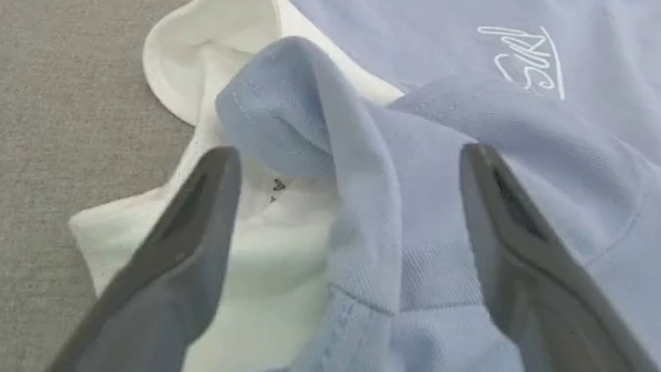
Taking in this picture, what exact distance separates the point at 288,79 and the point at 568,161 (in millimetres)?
105

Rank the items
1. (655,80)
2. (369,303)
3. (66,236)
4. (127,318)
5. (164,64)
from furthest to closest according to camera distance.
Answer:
1. (655,80)
2. (164,64)
3. (66,236)
4. (369,303)
5. (127,318)

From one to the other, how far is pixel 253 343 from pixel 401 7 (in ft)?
0.730

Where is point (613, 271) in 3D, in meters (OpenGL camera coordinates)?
(0.095, -0.028, -0.197)

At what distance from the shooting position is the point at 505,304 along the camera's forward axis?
0.304 feet

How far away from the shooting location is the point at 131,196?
0.686 ft

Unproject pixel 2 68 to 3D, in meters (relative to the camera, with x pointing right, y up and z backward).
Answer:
(-0.151, 0.054, -0.255)

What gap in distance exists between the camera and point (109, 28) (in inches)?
11.30

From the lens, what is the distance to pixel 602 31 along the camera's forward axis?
1.059 feet

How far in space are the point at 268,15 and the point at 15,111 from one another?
0.377ft

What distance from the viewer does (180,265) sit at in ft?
0.275

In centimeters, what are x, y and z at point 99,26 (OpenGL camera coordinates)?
(-12.0, 8.3, -28.8)

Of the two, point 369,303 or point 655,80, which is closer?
point 369,303

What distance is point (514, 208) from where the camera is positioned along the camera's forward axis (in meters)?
0.099

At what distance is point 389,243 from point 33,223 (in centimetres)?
13.0

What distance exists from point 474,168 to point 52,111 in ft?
0.647

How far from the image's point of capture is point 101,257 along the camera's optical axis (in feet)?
0.581

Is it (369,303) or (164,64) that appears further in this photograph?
(164,64)

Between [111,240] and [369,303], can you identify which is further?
[111,240]

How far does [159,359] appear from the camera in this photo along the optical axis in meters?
0.076

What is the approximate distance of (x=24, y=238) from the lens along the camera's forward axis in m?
0.193

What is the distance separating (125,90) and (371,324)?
0.559 feet

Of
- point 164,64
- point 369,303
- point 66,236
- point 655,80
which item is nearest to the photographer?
point 369,303
